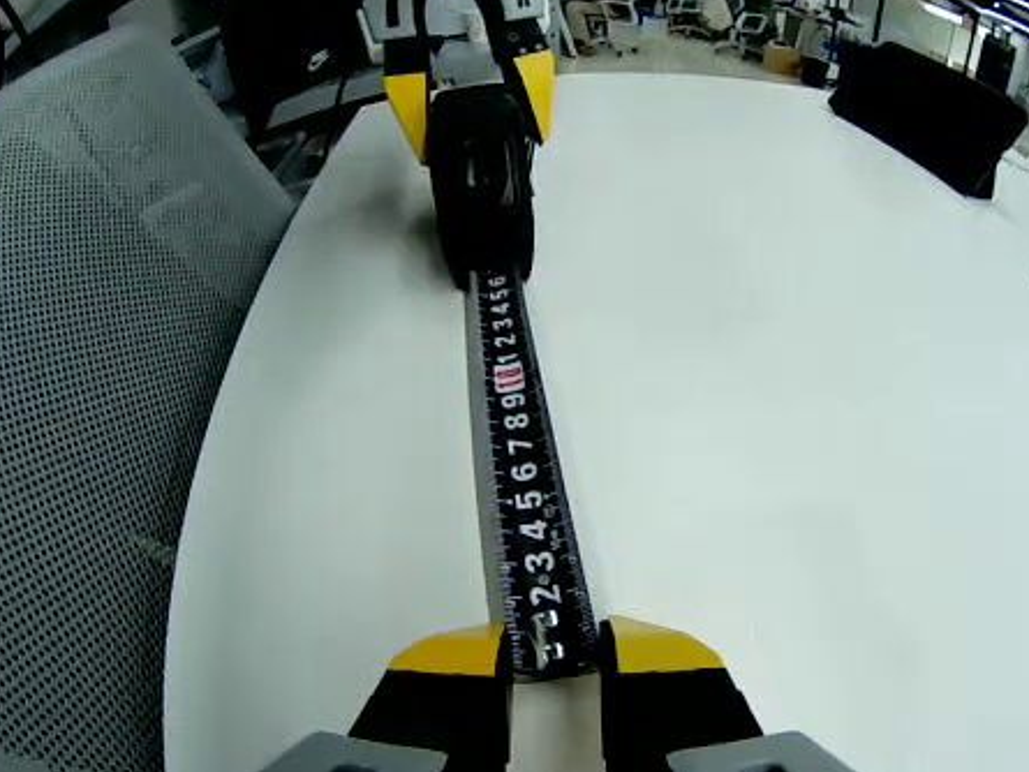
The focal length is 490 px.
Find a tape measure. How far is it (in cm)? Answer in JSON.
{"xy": [539, 572], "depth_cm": 12.9}
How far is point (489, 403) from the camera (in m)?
0.173
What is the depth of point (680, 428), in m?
0.169
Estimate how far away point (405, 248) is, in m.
0.257
